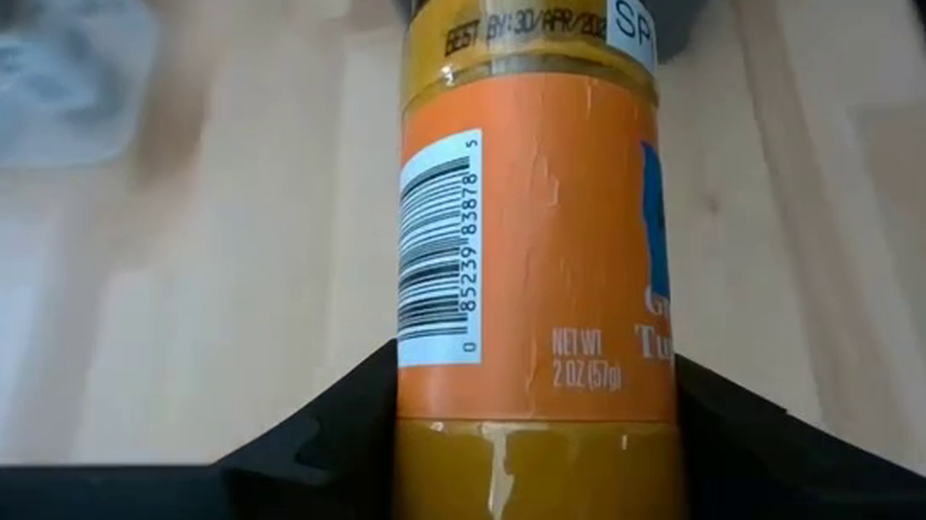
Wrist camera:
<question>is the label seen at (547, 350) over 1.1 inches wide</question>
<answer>yes</answer>
